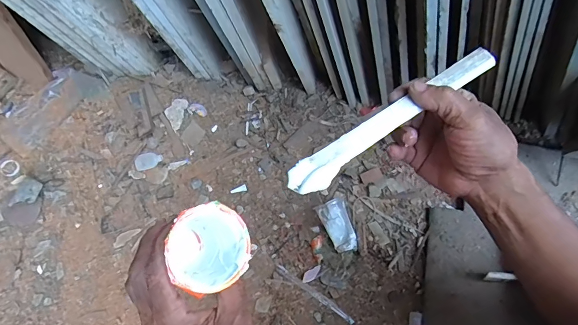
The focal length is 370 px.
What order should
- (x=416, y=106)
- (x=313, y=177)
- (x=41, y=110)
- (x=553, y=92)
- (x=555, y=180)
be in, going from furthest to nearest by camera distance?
(x=41, y=110) → (x=555, y=180) → (x=553, y=92) → (x=416, y=106) → (x=313, y=177)

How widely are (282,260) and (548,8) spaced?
23.24 inches

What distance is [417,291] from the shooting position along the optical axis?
70.4 cm

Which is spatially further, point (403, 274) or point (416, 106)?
point (403, 274)

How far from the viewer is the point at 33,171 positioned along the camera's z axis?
824 millimetres

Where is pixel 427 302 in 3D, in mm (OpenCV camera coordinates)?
(258, 261, 687)

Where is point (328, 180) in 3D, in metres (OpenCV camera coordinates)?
(0.033, 0.014, 0.303)

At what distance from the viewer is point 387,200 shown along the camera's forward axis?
2.511 feet

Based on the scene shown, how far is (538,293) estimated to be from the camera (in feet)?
1.218

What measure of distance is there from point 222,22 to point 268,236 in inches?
16.42

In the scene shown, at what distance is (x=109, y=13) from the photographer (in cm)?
66.6

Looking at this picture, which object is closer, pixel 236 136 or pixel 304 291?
pixel 304 291

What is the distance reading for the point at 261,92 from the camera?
84.6cm

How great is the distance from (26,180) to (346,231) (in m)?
0.676

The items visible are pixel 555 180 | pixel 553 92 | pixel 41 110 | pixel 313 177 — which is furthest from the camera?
pixel 41 110

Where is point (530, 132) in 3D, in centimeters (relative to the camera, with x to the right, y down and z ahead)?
(51.5, -6.3, 79.0)

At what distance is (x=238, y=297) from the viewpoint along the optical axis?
31.9 cm

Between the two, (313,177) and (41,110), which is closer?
(313,177)

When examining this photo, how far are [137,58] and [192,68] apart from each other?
0.389 ft

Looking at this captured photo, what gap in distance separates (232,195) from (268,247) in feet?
0.436

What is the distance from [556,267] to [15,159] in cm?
98.6

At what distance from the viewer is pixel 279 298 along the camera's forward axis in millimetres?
716

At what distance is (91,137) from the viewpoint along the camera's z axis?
2.736ft
